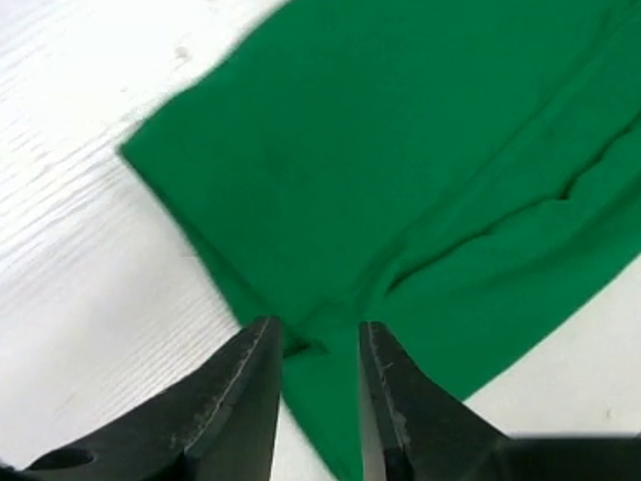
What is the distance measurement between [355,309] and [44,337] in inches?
5.69

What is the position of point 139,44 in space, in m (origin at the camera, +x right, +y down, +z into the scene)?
(-0.079, -0.086, 0.303)

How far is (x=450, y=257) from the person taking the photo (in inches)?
13.69

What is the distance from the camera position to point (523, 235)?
35.8cm

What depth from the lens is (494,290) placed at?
0.356 metres

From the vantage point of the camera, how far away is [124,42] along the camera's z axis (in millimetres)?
301

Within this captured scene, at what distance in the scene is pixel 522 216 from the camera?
0.356m

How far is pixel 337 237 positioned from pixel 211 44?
0.351ft

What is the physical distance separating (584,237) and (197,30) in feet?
0.750

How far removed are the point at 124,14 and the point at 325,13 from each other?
0.298 feet

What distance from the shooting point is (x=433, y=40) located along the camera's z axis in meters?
0.334

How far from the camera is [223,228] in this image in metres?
0.318

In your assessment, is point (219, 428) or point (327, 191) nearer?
point (219, 428)

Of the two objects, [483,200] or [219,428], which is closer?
[219,428]

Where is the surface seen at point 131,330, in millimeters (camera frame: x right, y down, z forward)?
(-87, 42, 315)

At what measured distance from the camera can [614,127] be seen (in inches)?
14.45

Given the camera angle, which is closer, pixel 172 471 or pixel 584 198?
pixel 172 471

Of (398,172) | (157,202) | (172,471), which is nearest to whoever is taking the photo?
(172,471)

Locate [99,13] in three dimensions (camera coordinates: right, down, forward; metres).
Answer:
(-0.095, -0.098, 0.297)

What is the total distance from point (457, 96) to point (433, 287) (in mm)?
97

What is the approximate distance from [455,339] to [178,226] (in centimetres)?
15.3

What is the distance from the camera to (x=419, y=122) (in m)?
0.337

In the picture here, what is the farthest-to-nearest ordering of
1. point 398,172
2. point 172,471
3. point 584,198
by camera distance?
point 584,198
point 398,172
point 172,471
